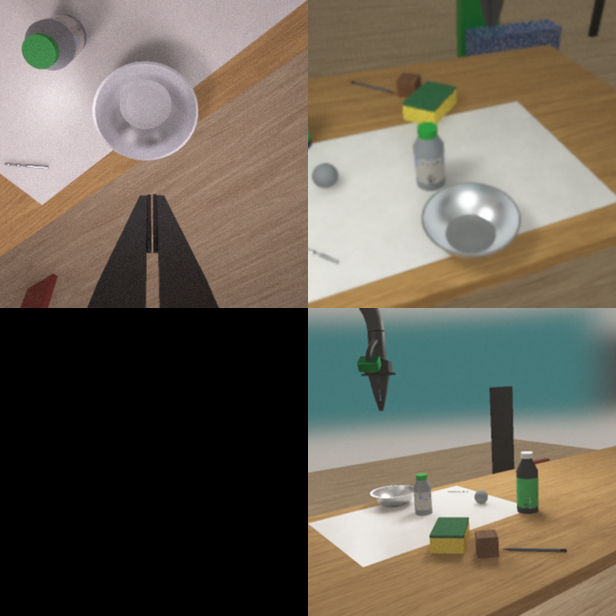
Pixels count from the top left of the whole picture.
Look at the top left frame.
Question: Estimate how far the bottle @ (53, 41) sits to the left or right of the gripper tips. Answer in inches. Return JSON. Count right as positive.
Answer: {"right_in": -3.4}

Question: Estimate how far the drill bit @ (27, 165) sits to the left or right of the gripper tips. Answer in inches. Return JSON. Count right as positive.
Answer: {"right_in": -7.3}

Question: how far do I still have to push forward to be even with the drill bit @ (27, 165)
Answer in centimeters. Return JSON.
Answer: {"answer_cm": 26.3}

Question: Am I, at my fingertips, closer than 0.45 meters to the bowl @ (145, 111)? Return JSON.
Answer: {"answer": true}

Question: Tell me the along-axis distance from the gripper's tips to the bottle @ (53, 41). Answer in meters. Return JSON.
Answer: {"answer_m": 0.175}

